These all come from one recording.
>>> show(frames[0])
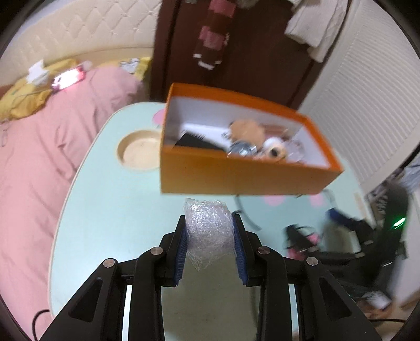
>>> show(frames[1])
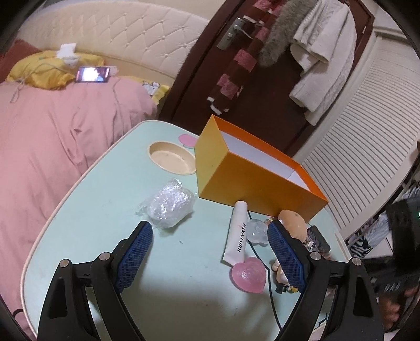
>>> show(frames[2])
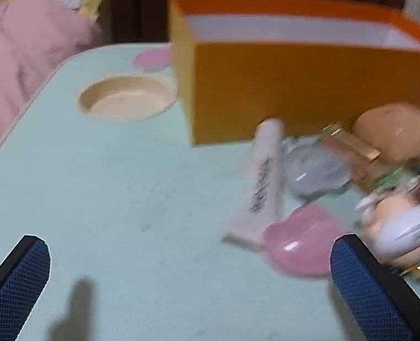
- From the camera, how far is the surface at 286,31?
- About 11.4 in.
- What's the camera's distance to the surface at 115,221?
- About 6.2 in.
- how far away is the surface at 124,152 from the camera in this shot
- About 7.8 in.
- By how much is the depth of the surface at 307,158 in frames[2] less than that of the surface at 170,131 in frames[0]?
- 1.4 in.
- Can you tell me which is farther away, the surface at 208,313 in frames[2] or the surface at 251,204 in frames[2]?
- The surface at 251,204 in frames[2].
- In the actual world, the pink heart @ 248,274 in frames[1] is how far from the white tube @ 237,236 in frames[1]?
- About 1.6 in.
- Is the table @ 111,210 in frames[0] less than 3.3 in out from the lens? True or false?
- False.
